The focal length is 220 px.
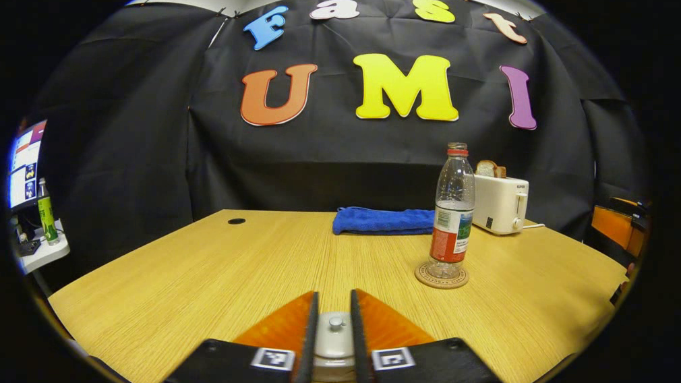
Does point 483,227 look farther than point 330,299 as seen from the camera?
Yes

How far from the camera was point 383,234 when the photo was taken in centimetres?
49.8

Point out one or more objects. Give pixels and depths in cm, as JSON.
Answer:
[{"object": "teapot lid", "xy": [334, 340], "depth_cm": 8.3}, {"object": "bench", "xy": [177, 283], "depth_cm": 22.8}, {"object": "round coaster", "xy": [442, 284], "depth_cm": 25.8}]

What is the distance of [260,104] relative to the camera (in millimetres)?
715

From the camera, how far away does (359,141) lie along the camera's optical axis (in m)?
0.66

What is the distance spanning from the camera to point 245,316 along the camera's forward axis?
19.1 cm

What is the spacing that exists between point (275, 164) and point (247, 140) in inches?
6.28

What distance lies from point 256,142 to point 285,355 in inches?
30.16

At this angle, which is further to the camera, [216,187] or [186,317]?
[216,187]

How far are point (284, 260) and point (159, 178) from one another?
713mm

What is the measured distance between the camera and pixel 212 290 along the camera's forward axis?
232mm

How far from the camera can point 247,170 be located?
28.96 inches

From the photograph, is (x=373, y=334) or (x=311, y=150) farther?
(x=311, y=150)

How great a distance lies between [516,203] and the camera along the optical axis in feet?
1.31

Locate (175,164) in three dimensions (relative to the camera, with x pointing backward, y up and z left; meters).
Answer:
(-0.696, 0.143, 0.680)

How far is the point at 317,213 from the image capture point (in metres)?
0.71

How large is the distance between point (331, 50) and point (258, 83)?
31.9 centimetres

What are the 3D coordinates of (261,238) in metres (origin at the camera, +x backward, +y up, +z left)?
(-0.460, -0.120, 0.181)
